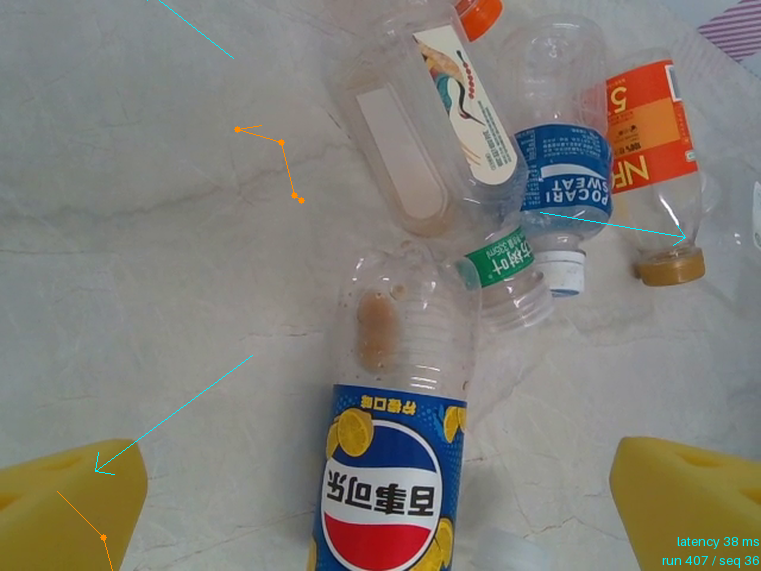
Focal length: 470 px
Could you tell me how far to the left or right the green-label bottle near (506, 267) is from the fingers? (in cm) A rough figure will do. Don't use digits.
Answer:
Six centimetres to the right.
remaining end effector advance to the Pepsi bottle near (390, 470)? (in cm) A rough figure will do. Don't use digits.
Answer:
Six centimetres.
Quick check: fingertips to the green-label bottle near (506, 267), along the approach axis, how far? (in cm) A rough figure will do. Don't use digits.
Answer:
Fourteen centimetres.
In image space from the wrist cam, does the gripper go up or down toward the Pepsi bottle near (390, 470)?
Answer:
Down.
